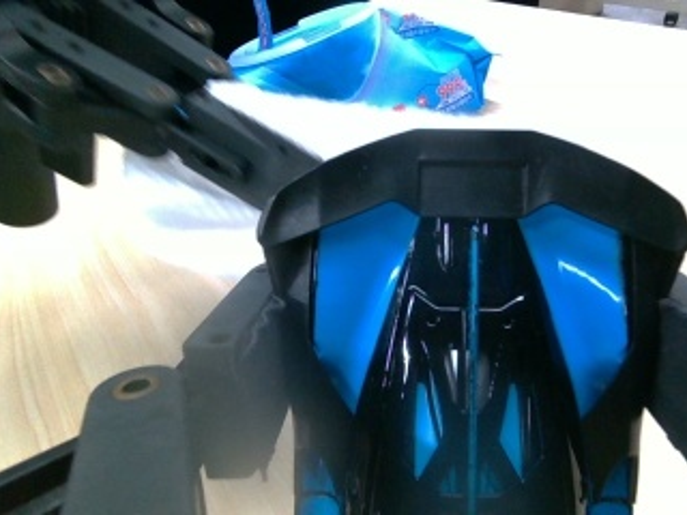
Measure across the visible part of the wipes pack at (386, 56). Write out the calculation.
Real size ≈ 15.5 cm
Endpoints: (256, 39), (486, 70)
Size in pixels = sqrt((486 - 256)^2 + (70 - 39)^2) = 232 px
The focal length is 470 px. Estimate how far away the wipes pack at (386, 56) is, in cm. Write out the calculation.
Distance = focal length * real size / size in pixels = 470 * 15.5 / 232 = 31.4 cm
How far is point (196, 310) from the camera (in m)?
0.257
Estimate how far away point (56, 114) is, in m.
0.111
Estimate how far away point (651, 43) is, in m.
0.381
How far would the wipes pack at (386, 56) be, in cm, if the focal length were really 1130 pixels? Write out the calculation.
Distance = focal length * real size / size in pixels = 1130 * 15.5 / 232 = 75.5 cm
